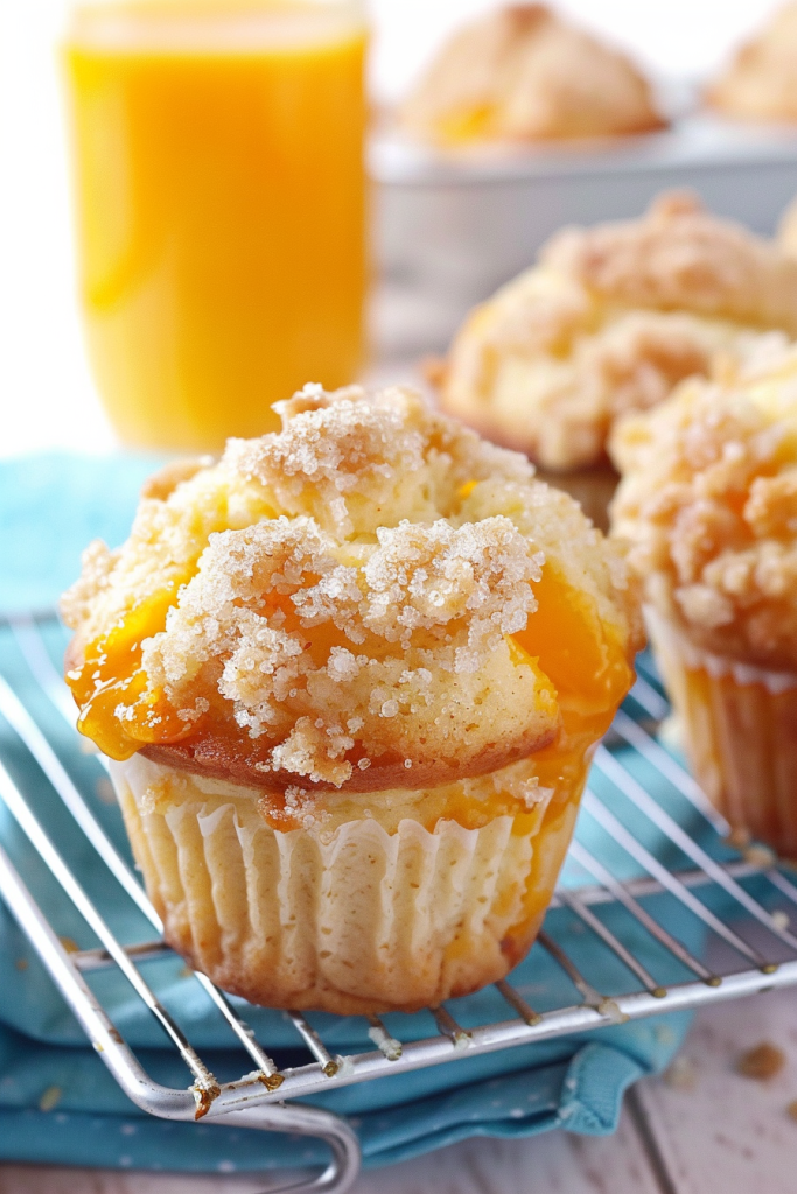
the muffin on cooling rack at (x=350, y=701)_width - 8 centimetres
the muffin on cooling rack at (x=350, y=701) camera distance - 28 centimetres
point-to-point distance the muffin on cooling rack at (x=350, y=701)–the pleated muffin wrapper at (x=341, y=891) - 3 centimetres
